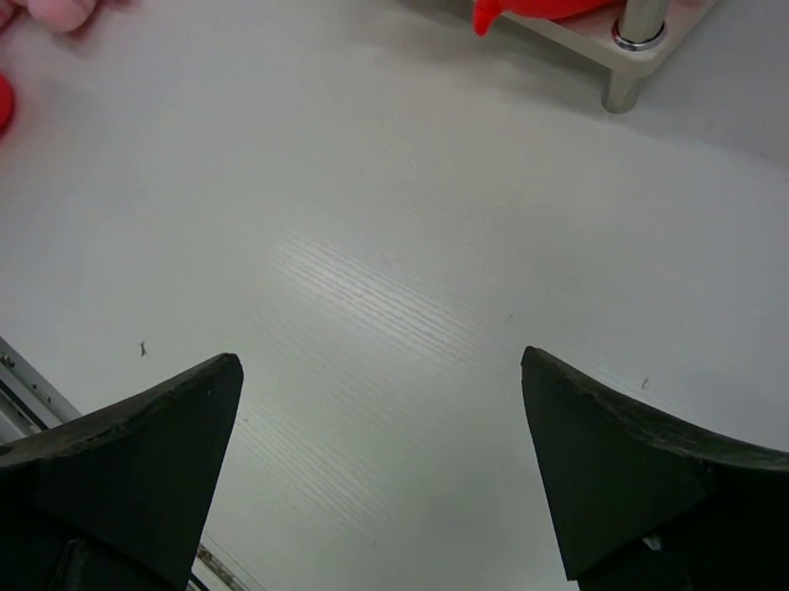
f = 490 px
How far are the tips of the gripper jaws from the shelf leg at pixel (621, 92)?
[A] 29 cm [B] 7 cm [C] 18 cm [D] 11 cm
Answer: A
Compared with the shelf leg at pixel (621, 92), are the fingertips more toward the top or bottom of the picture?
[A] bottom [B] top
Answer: A
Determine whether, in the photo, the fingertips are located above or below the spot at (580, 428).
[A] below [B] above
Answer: B
